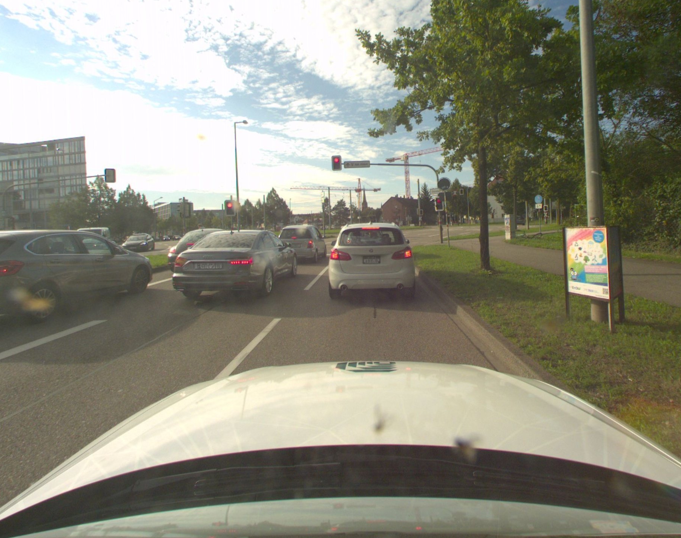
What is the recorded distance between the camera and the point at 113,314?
22.9 ft

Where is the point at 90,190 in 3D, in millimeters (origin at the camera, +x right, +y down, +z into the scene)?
(-47631, -15016, 71608)

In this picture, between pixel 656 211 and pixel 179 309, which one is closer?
pixel 179 309

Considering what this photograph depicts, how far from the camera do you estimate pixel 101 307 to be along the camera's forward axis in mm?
7709

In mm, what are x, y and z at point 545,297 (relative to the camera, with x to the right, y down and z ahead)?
(3529, 468, 6184)

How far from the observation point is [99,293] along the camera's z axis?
7.87 meters

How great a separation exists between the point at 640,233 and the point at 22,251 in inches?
578

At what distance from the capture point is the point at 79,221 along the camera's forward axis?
213 feet

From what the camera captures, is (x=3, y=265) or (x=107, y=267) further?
(x=107, y=267)

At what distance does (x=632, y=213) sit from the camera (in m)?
10.4

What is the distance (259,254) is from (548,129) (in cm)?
691

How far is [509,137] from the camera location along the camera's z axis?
10.1m

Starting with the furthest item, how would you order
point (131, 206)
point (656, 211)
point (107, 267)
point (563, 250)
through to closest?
point (131, 206), point (656, 211), point (107, 267), point (563, 250)

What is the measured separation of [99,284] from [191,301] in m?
2.02

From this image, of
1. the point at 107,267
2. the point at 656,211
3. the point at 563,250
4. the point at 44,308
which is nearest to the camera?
the point at 563,250

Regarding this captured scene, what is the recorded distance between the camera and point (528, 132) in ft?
29.6

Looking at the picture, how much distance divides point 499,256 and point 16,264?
13.0m

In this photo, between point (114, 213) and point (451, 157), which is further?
point (114, 213)

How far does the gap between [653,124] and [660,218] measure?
272 cm

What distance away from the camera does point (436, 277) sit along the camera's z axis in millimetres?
8991

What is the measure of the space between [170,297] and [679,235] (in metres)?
12.2

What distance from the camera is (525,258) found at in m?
11.8

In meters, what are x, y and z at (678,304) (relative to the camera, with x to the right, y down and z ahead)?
(4.92, 0.50, 5.13)
